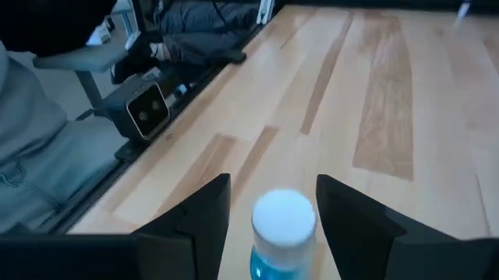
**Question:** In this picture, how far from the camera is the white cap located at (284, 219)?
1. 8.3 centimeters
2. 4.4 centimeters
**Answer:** 1. 8.3 centimeters

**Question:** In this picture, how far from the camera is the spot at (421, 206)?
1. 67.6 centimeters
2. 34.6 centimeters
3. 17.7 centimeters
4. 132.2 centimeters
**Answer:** 3. 17.7 centimeters

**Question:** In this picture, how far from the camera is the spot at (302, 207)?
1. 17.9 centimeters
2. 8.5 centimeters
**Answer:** 2. 8.5 centimeters

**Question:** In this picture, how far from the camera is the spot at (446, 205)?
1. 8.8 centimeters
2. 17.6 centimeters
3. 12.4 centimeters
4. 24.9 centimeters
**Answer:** 2. 17.6 centimeters

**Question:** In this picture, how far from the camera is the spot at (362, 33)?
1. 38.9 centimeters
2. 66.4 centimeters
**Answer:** 1. 38.9 centimeters

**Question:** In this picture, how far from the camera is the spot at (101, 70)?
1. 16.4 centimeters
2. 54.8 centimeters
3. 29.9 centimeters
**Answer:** 2. 54.8 centimeters

